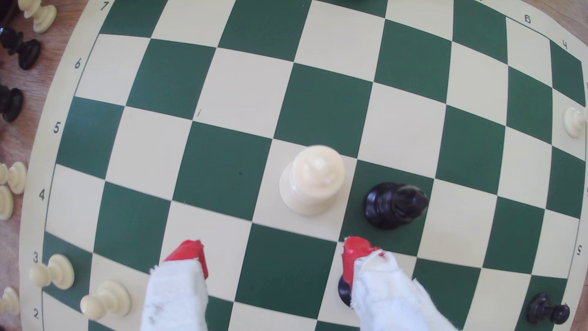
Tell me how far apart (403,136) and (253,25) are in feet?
0.285

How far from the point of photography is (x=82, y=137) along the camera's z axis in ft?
0.508

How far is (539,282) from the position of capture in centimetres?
16.2

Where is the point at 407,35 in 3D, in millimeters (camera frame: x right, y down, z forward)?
(48, -68, 170)

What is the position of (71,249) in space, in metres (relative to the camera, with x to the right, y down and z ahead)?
(-0.119, 0.038, 0.149)

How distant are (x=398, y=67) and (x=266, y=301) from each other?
0.121 meters

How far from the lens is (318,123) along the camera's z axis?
0.162 metres

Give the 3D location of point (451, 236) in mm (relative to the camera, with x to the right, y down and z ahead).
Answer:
(65, 29, 161)

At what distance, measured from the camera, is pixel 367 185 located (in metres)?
0.161

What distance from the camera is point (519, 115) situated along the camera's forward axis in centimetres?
17.0

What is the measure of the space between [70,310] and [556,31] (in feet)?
1.117

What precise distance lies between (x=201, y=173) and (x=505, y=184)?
144 mm

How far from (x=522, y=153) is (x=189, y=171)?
16.4cm

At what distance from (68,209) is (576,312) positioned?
302mm

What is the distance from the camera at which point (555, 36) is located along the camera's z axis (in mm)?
180

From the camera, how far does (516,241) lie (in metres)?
0.163

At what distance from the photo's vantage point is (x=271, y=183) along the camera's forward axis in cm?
15.8

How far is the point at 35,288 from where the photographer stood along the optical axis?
144mm
